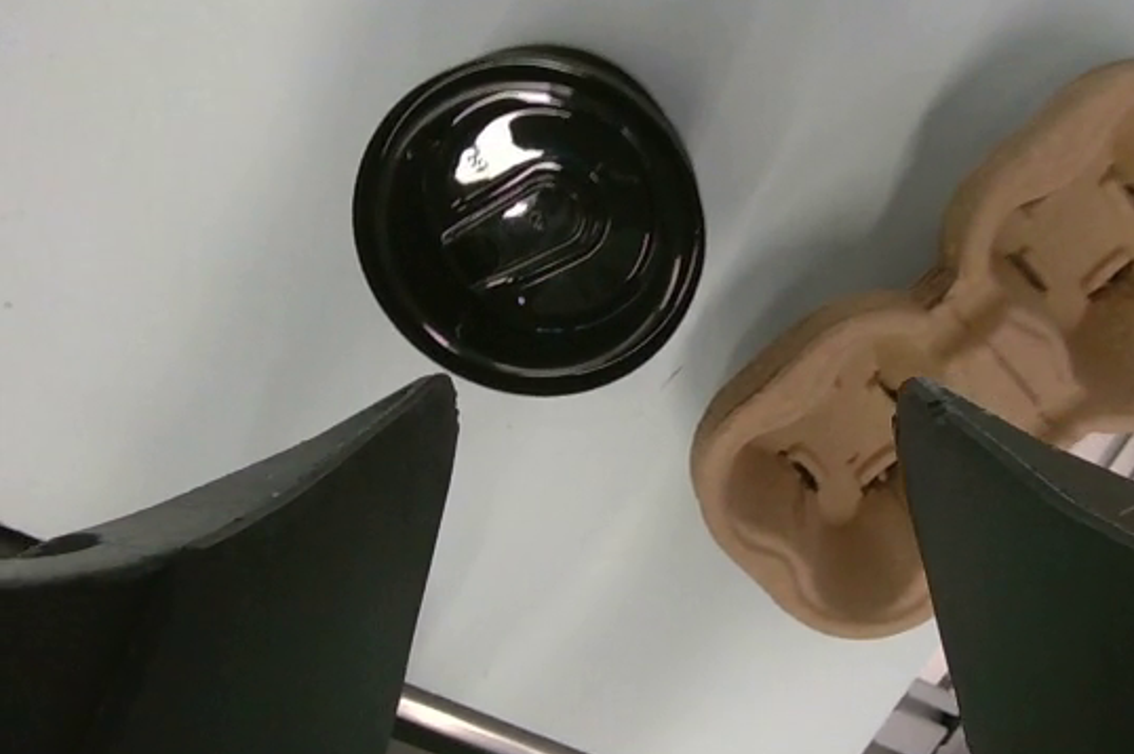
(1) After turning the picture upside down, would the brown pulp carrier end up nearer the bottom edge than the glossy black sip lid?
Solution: no
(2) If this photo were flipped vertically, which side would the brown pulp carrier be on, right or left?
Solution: right
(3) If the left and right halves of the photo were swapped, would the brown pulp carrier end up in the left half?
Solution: yes
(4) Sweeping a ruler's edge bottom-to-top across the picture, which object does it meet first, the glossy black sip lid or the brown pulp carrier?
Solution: the brown pulp carrier
